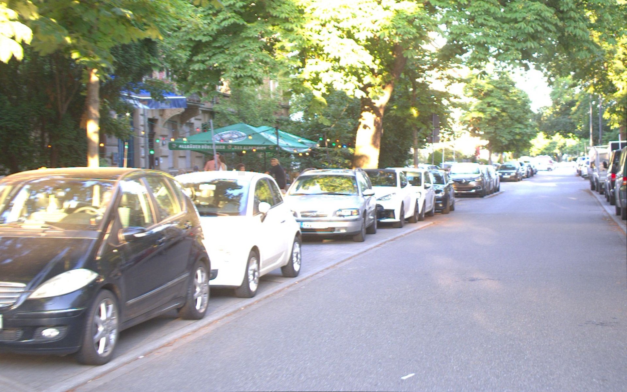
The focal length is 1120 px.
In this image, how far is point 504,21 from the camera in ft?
100

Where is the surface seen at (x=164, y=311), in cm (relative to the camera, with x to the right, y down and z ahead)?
(-141, 114, 1071)

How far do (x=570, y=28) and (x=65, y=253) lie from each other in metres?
26.4

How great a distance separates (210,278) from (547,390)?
15.5 feet

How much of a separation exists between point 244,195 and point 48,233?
4.84m

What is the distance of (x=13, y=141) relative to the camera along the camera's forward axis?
20715mm

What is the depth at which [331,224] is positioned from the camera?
71.2 ft

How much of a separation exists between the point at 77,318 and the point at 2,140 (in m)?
12.6

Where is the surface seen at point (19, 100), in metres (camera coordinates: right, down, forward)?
(-5.49, -1.72, 21.05)

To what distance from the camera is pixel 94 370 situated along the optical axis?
28.7 ft

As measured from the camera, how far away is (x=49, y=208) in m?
10.8

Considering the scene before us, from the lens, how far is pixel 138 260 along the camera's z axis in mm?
9706

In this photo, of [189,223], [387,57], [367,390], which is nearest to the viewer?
[367,390]

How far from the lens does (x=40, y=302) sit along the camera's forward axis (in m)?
8.74

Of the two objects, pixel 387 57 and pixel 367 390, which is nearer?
pixel 367 390

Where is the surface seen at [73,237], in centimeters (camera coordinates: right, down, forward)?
(-197, 37, 926)

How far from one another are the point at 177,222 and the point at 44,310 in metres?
2.27

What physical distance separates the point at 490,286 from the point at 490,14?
59.8 feet

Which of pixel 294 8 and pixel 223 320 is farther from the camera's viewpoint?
pixel 294 8

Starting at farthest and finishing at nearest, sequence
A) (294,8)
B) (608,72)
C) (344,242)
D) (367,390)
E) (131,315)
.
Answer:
(608,72)
(294,8)
(344,242)
(131,315)
(367,390)

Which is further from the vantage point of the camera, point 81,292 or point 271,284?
point 271,284

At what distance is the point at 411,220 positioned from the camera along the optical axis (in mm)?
28162

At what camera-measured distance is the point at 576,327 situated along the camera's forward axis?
34.5ft
